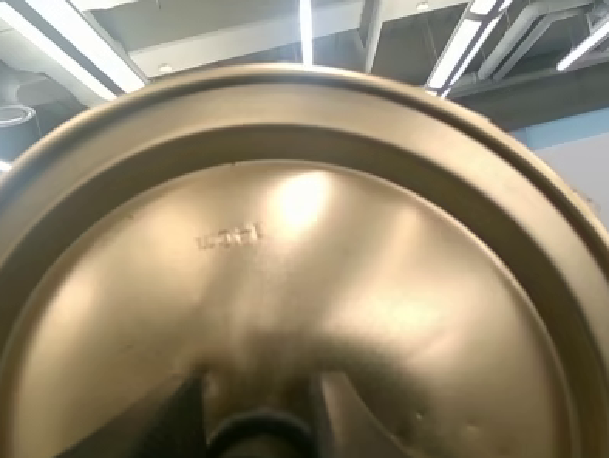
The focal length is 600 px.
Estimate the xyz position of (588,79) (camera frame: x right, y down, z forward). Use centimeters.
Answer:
(246.3, -129.4, 519.5)

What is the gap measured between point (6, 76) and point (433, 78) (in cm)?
265.7

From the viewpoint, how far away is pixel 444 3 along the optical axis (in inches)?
179.96

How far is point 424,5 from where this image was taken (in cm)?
455.9

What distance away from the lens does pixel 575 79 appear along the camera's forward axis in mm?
5207

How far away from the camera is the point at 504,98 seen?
5.255 m

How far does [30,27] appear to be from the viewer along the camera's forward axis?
2275mm

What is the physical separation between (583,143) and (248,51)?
13.984 ft

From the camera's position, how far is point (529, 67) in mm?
5268

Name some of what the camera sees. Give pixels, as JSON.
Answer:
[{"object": "gold lid", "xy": [285, 248]}]

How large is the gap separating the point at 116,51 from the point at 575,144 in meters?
2.711

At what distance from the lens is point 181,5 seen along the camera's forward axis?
376.6 cm

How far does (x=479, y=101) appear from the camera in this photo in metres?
5.273

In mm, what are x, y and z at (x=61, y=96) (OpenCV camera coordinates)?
(-1518, -821, 3862)
